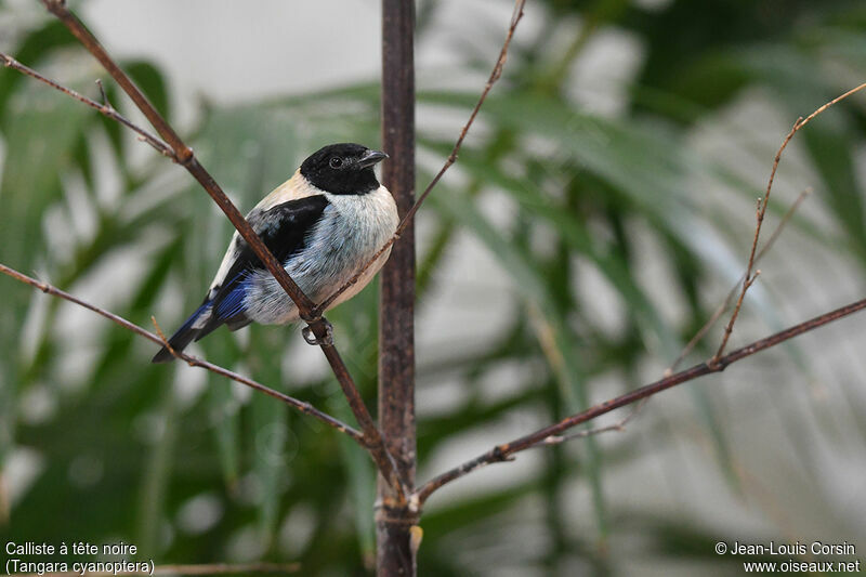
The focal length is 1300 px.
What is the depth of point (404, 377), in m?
0.519
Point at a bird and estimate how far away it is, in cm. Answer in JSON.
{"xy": [302, 243], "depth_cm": 51.9}
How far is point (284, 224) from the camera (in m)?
0.506
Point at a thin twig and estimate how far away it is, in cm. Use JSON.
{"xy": [736, 286], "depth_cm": 54.0}
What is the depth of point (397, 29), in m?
0.507
